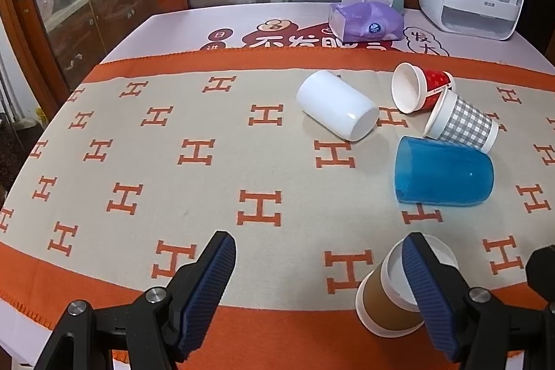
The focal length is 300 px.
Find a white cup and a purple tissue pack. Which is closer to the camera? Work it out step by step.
White cup: at (331, 101), depth ≈ 36.1 cm
Purple tissue pack: at (369, 20), depth ≈ 55.1 cm
Compare the depths: 36.1 < 55.1
Answer: white cup
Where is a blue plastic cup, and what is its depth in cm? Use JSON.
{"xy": [433, 172], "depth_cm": 28.3}
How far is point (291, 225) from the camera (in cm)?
29.9
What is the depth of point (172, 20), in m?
0.676
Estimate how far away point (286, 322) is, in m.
0.232
